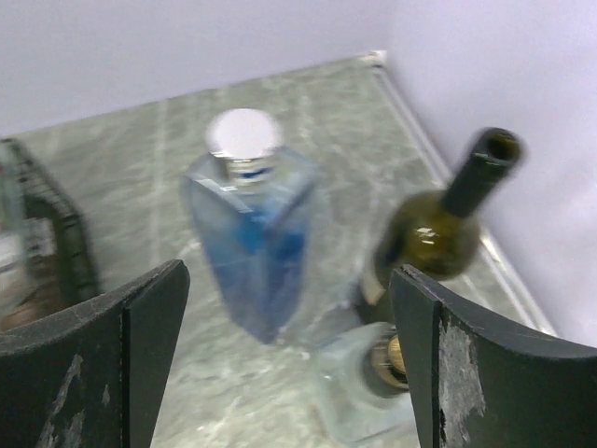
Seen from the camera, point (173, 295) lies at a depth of 13.7 centimetres.
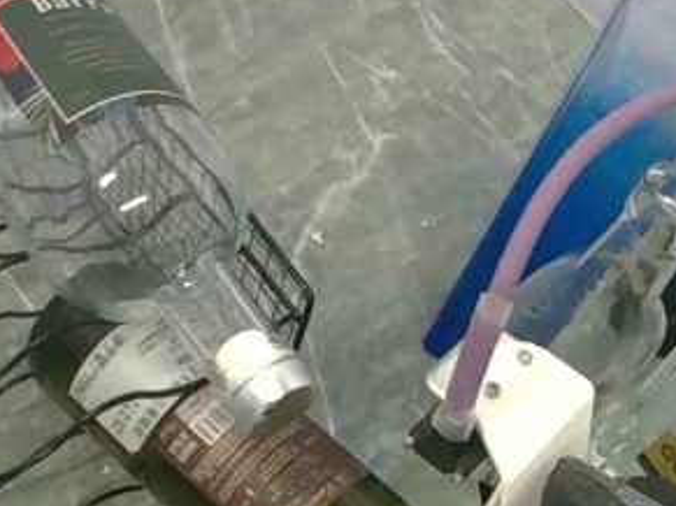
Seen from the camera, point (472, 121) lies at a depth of 74.7 centimetres.
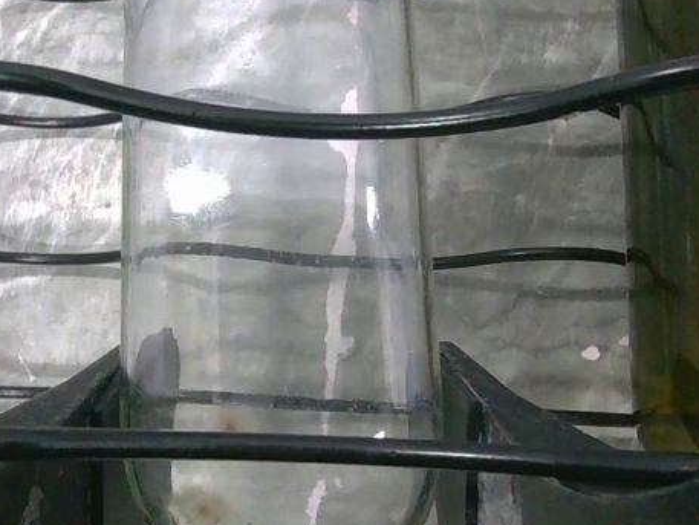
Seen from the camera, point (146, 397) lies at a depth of 11.6 centimetres.
